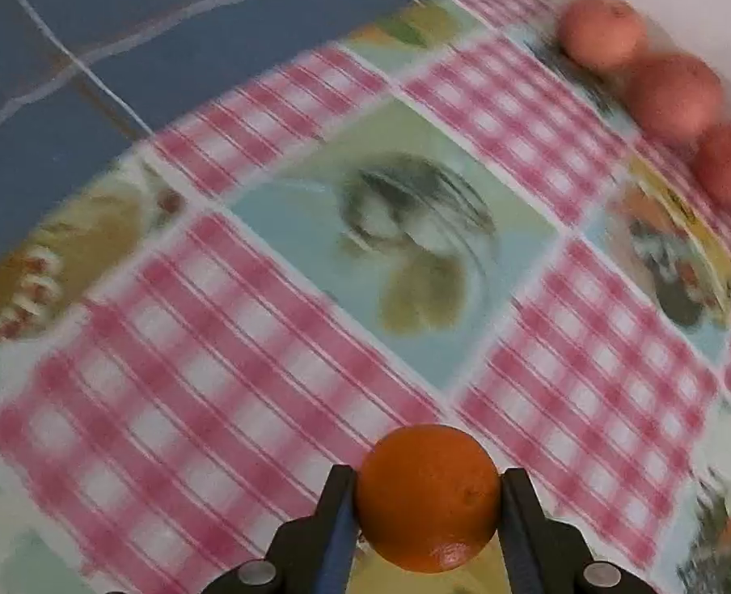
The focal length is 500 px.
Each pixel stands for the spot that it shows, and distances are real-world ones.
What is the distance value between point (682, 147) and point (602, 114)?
0.105 m

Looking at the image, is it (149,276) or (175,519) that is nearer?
(175,519)

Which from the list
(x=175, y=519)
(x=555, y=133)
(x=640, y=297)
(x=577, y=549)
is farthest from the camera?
(x=555, y=133)

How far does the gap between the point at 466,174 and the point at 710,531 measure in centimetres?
22.5

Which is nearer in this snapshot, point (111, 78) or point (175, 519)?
point (175, 519)

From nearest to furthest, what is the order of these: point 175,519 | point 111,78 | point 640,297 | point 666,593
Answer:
point 175,519 → point 666,593 → point 111,78 → point 640,297

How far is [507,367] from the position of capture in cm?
19.8

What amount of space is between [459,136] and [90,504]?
23.6 cm

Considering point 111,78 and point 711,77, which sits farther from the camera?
point 711,77

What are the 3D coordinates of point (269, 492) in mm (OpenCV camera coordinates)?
(-33, 63, 152)

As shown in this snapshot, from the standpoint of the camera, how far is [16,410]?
0.455ft

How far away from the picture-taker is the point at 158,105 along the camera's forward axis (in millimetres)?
210

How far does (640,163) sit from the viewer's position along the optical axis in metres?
0.297

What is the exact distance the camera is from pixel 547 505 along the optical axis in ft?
0.574

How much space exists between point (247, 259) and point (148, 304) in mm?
42

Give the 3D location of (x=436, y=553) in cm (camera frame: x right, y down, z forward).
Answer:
(1.4, 5.3, 9.3)

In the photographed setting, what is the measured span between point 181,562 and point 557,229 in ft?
0.736

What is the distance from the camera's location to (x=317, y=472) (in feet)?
0.524

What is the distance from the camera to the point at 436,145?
0.243 metres

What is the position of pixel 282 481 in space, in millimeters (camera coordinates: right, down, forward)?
(-28, 60, 155)

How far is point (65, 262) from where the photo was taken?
167 mm

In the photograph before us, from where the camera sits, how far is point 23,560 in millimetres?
117

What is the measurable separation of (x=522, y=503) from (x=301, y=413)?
0.096 m
